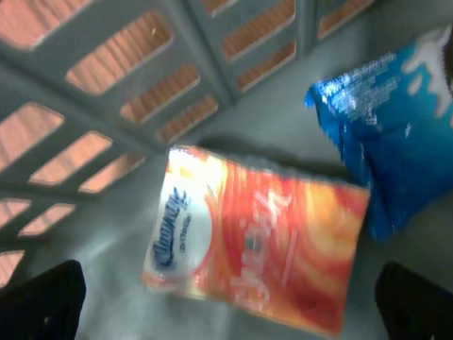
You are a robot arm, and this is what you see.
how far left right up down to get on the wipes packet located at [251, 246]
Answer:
Right by 0.9 cm; up by 0.4 cm
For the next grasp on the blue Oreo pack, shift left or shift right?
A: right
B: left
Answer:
A
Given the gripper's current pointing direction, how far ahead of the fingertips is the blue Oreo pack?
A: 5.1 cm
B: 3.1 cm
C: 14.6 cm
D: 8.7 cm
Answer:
B
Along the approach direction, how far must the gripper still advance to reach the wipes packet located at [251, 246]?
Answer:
1.0 cm
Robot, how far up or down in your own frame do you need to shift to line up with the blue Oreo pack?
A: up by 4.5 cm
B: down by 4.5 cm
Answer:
A
